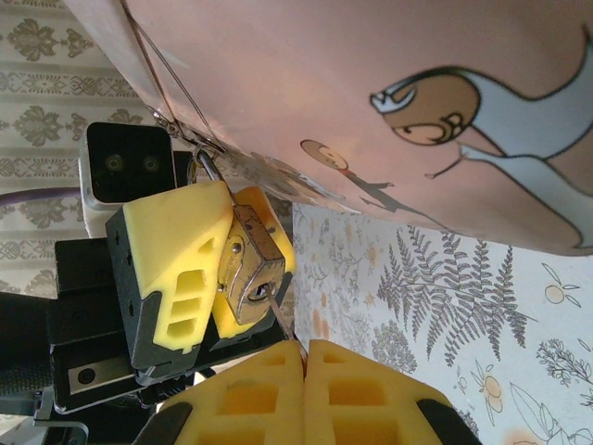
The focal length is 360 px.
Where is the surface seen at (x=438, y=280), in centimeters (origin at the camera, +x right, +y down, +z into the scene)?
(9.0, 3.8, 23.3)

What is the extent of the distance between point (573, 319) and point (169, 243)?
0.159 meters

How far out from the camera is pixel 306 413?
0.061 m

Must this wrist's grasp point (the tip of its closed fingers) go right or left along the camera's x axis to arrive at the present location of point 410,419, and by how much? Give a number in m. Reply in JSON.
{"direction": "right", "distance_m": 0.017}

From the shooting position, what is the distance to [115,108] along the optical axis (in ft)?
2.103

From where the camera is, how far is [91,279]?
0.153m

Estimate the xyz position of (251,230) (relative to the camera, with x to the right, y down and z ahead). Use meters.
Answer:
(-0.015, 0.003, 0.111)

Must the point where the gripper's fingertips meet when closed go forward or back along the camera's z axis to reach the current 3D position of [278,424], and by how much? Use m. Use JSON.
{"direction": "back", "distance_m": 0.035}

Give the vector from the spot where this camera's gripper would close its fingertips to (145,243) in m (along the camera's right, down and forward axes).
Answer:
(-0.049, -0.029, 0.020)

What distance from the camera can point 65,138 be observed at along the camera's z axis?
0.626 m

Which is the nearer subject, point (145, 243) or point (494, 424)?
point (145, 243)

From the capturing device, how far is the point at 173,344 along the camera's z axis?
12.9 centimetres

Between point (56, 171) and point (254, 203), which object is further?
point (56, 171)

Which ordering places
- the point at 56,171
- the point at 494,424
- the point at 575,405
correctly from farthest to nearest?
the point at 56,171, the point at 494,424, the point at 575,405

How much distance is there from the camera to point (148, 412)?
23.0cm

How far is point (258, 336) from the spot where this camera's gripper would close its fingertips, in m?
0.082

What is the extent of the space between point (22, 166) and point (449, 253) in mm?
699

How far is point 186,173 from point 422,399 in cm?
17.3

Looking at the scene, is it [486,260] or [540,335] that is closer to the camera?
[540,335]

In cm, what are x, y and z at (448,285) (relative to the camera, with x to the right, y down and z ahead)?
(9.2, 3.9, 22.2)

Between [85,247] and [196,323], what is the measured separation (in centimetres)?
7.0

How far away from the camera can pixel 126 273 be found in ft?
0.405

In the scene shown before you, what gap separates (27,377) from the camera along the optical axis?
183 millimetres

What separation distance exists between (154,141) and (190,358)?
11.6 centimetres

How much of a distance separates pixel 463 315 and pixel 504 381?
0.130 ft

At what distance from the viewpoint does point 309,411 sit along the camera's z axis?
6.1 centimetres

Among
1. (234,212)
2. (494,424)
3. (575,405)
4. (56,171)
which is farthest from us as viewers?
(56,171)
